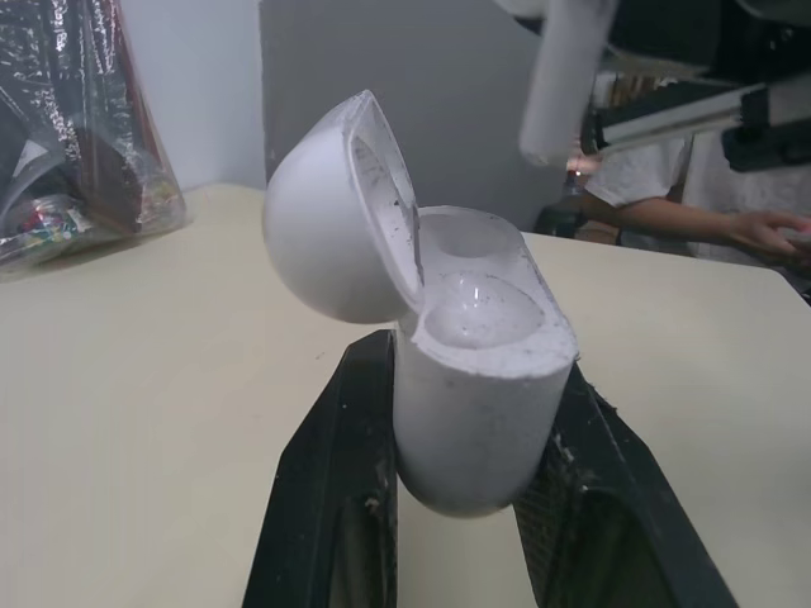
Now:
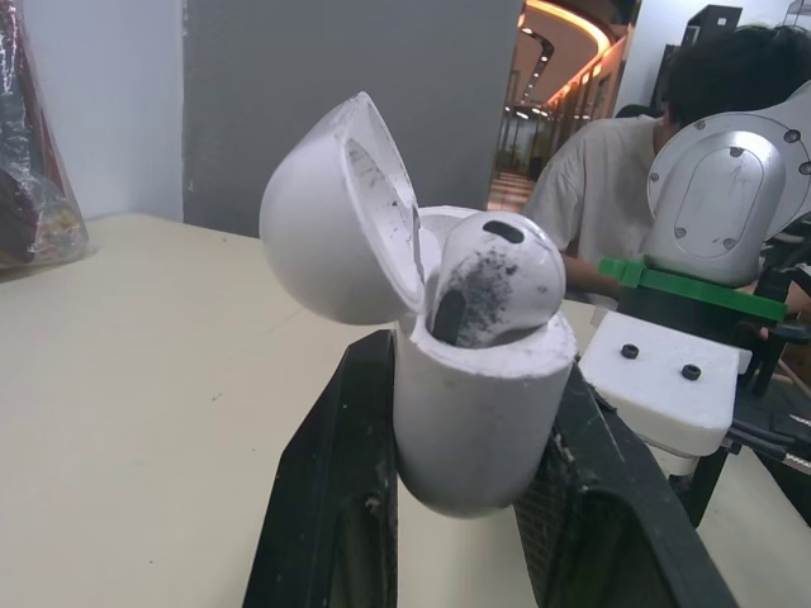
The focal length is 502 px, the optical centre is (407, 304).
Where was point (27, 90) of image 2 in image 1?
[126, 67]
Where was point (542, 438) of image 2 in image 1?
on the gripper
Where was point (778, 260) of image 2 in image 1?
out of view
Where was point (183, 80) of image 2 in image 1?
[261, 47]
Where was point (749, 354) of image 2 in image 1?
out of view
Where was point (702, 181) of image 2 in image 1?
out of view
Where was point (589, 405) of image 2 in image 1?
on the gripper
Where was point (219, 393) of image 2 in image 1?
[322, 351]
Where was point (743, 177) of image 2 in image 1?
out of view
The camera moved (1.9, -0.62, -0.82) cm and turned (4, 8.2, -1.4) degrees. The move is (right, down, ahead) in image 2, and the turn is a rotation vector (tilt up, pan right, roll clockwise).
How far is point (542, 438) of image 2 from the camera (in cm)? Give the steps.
Same point in image 1: it moves with the camera, so can't triangulate
Depth ~ 6.3 cm
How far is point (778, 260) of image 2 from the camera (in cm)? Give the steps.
Same point in image 1: out of view, so can't triangulate
Depth ~ 20.1 cm
